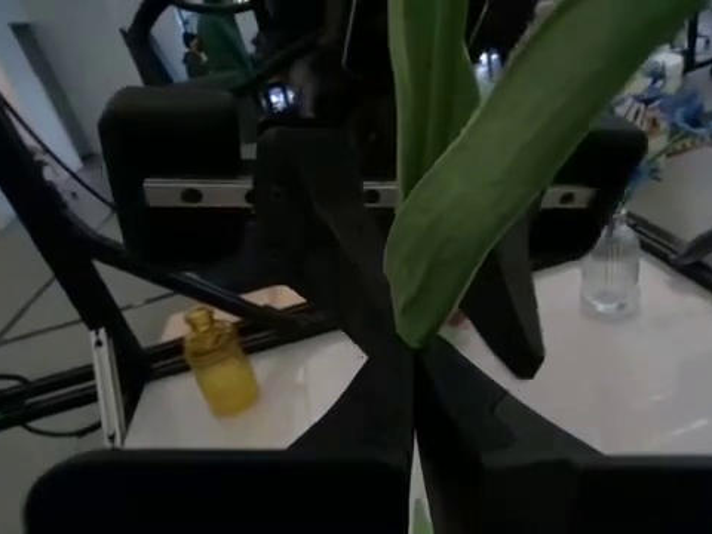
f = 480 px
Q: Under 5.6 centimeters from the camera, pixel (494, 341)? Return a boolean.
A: False
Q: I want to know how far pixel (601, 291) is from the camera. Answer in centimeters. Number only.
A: 55.6
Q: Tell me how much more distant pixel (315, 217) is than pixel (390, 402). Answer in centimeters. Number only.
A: 7.4
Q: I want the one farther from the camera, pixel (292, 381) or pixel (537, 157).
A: pixel (292, 381)
